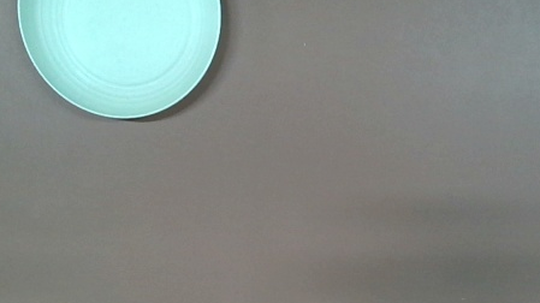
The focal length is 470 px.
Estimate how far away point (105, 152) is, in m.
0.569
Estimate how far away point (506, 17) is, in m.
0.525
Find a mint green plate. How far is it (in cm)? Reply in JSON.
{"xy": [120, 0], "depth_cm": 53.2}
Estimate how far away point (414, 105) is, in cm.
54.7
